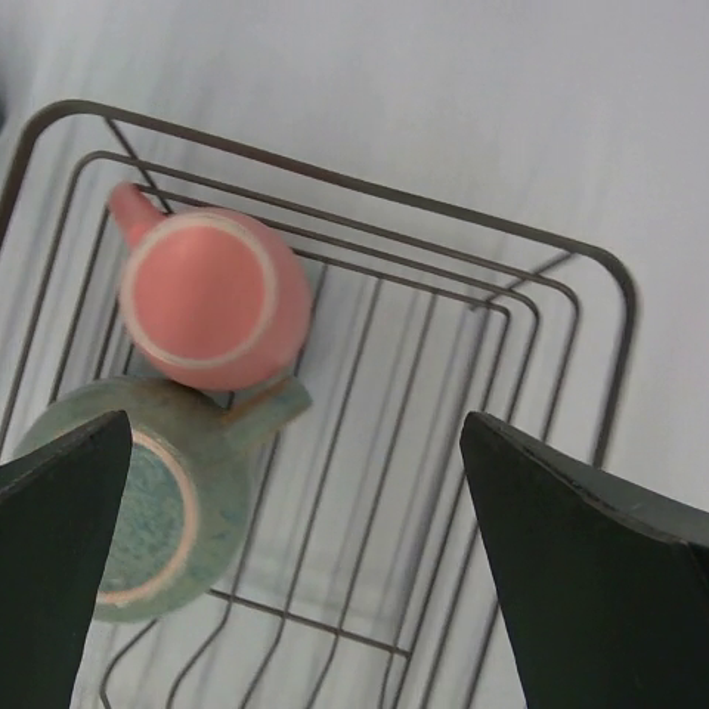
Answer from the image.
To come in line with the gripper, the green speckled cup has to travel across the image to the right.
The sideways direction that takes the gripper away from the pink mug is right.
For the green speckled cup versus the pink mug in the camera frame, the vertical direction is down.
